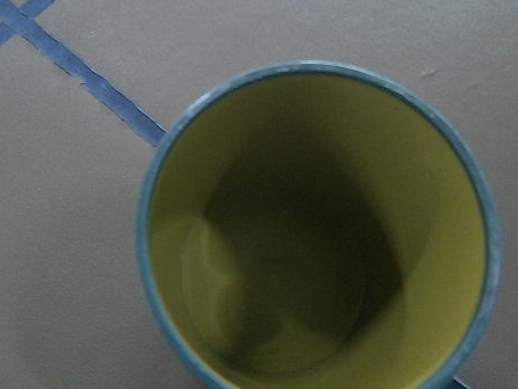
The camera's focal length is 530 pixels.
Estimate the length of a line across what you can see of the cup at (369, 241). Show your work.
True size ≈ 8.3 cm
Opposite edges: (137, 243), (499, 240)
Size in the image = √((499 − 137)² + (243 − 240)²) = 362 px
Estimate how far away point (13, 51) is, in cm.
24.3
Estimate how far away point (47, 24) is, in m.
0.249
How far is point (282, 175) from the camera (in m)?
0.199
